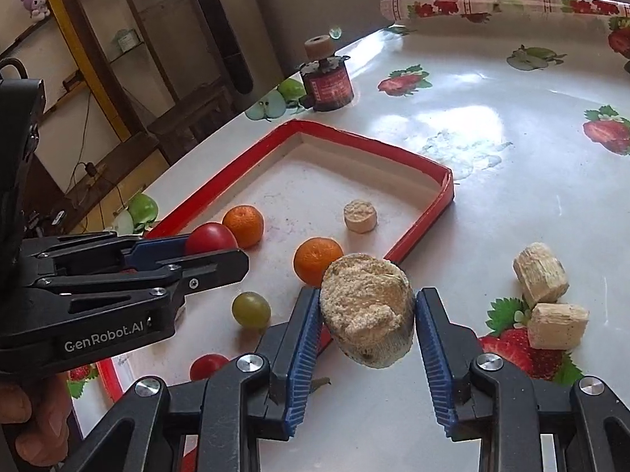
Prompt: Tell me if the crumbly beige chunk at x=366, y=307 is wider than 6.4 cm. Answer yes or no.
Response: no

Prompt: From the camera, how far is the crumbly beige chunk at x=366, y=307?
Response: 10.9 cm

